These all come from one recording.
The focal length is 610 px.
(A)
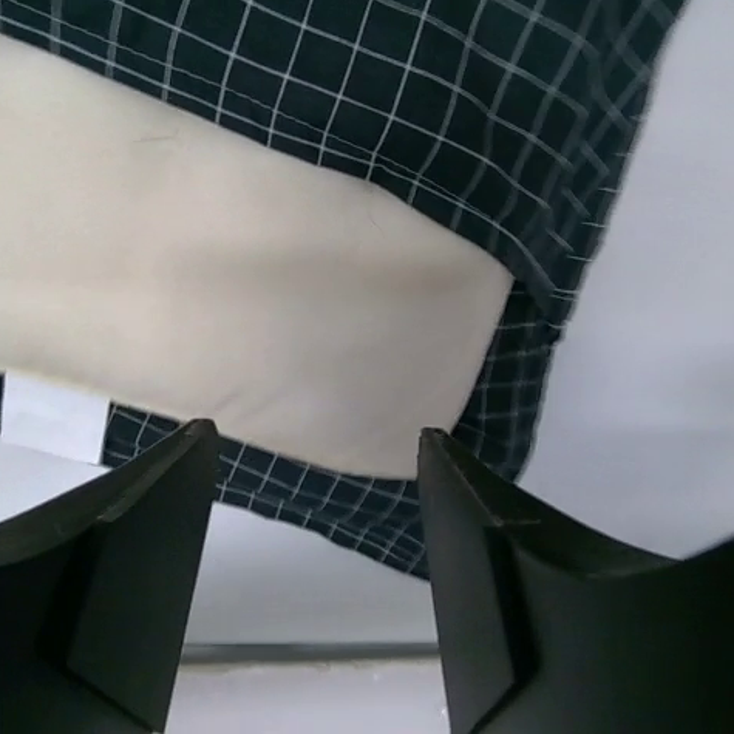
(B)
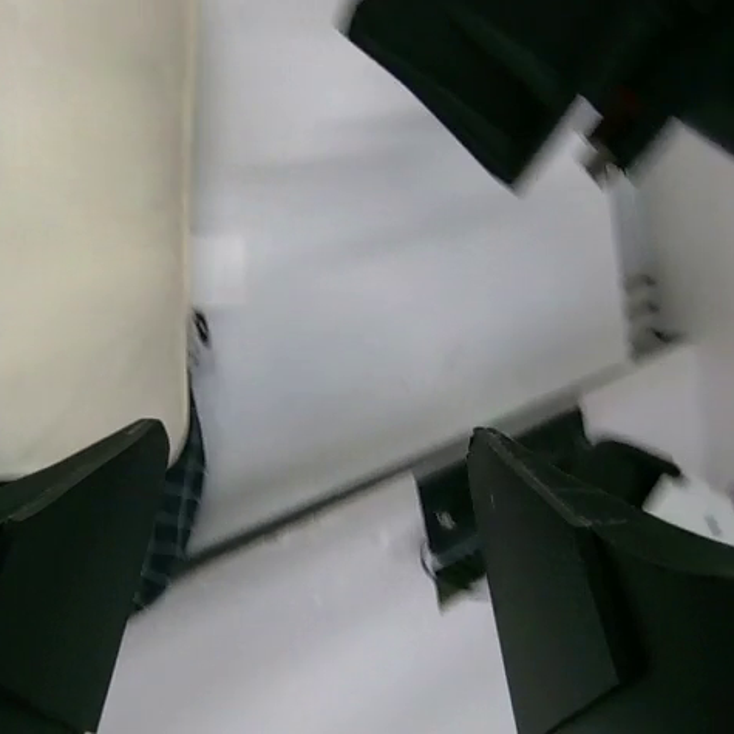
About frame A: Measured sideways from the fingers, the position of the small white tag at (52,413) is 14.0cm left.
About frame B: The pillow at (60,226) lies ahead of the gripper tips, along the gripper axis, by 14.5cm.
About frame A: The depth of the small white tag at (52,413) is 30.9cm.
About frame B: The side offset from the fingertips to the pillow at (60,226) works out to 12.3cm left.
